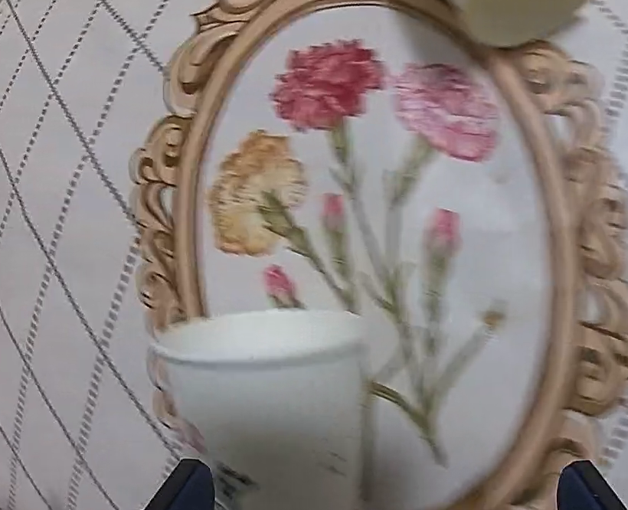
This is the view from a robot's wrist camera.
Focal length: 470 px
Looking through the camera, the white paper cup near (x=274, y=429) is about 5 inches away.
From where the picture was taken, point (x=582, y=474) is about 3 inches away.
The z-distance from the camera to point (x=411, y=30) is 7 inches.
The actual distance between the white paper cup near (x=274, y=429) and point (x=505, y=17) is close to 6 inches.
The distance between the lens and point (x=410, y=49) is 7 inches.
In terms of distance to the camera, between point (x=218, y=474) and point (x=593, y=53) the larger belongs to point (x=593, y=53).
Point (x=505, y=17) has a depth from the camera of 6 inches.
The estimated distance from point (x=411, y=30) to point (x=218, y=474) is 7 inches.
